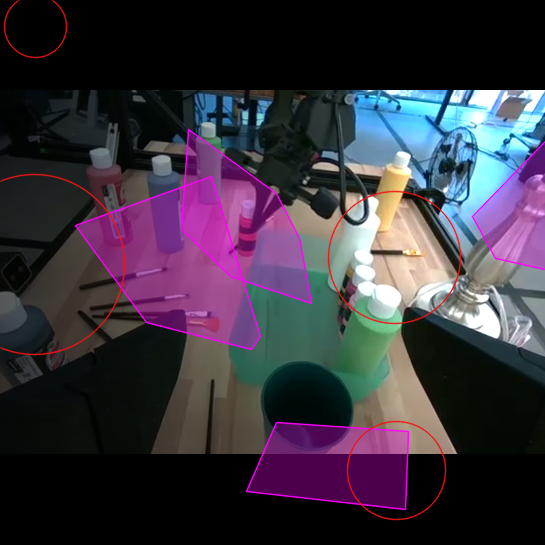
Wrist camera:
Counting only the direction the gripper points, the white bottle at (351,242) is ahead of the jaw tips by 0.364 meters.
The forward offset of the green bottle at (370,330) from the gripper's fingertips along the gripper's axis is 0.187 meters.
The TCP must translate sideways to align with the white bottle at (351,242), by 0.106 meters to the right.
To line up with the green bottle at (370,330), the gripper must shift right.
